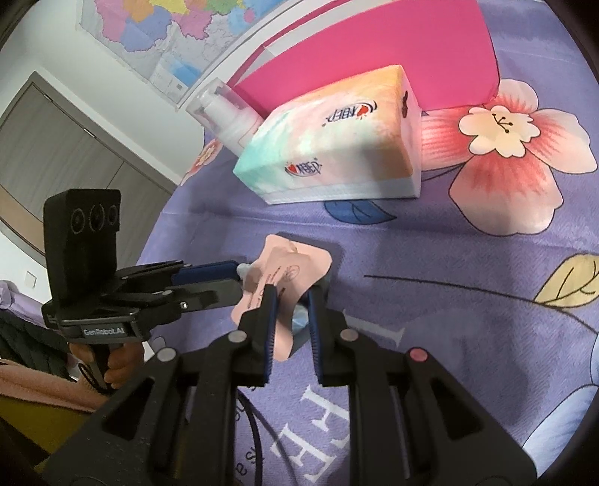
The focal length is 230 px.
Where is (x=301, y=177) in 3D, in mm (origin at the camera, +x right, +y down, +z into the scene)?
(7, -37, 146)

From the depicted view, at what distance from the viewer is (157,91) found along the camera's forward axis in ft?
1.983

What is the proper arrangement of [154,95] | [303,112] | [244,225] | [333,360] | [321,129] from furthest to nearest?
[154,95]
[244,225]
[303,112]
[321,129]
[333,360]

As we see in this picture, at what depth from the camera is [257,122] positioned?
0.190 meters

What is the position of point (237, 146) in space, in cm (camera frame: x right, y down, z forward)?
(-4.9, -8.1, 19.8)

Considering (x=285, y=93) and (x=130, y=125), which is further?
(x=130, y=125)

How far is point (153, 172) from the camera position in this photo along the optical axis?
126.4 cm

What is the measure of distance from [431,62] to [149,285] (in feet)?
0.933

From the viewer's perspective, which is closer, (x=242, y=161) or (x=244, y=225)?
(x=242, y=161)

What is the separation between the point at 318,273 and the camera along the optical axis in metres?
0.125

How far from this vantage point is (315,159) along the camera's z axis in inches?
4.90

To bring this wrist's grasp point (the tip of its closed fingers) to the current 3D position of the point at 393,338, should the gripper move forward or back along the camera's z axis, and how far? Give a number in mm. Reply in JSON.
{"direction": "back", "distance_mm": 35}

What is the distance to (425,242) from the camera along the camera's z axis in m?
0.106

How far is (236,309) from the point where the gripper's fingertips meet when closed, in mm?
58

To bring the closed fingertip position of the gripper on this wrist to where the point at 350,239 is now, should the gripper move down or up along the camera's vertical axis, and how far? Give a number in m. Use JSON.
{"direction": "up", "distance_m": 0.034}

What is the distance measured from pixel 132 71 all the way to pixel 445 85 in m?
0.920

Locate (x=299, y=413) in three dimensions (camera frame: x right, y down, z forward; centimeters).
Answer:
(0.5, 10.0, 10.0)

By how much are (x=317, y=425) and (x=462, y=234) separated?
125 millimetres

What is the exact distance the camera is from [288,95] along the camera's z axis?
0.183 metres

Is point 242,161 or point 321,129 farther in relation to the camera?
point 242,161

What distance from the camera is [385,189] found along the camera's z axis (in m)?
0.122

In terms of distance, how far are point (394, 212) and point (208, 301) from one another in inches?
4.89

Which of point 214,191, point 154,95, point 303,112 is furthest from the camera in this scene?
point 154,95

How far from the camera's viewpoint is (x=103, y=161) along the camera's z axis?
1022 mm

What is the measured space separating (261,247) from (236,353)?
122mm

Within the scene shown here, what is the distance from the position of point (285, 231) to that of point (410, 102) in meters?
0.131

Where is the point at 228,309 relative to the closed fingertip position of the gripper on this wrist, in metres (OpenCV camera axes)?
(-0.052, 0.026, 0.051)
